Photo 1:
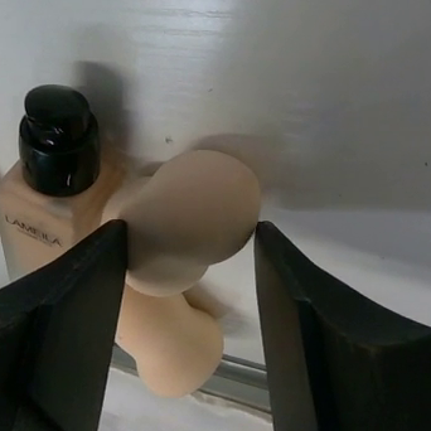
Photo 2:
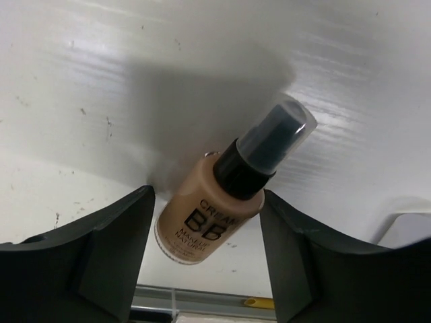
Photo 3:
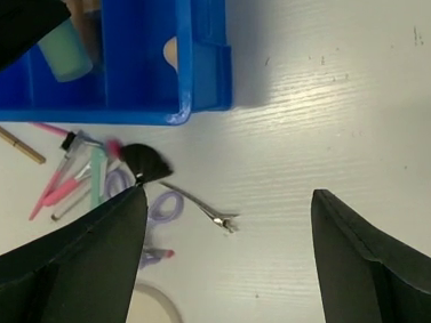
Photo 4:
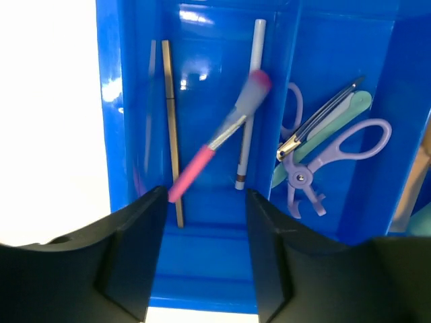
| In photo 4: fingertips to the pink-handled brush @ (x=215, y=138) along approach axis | 5.3 centimetres |
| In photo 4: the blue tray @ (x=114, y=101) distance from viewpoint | 12.7 centimetres |
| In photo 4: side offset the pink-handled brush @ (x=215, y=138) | right 0.6 centimetres |
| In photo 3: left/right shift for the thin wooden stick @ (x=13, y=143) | left 25.3 centimetres |
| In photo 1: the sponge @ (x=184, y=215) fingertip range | 2.2 centimetres |
